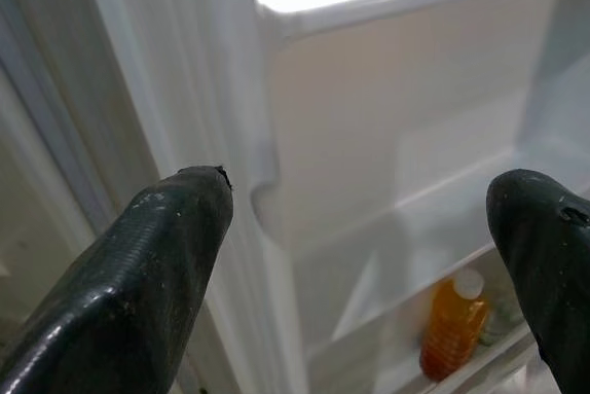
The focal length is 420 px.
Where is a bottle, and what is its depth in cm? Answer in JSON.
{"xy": [459, 309], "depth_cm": 45.4}
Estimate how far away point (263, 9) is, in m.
0.132
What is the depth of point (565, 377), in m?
0.072
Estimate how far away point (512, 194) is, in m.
0.089
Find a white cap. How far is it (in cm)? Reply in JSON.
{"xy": [469, 283], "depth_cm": 44.3}
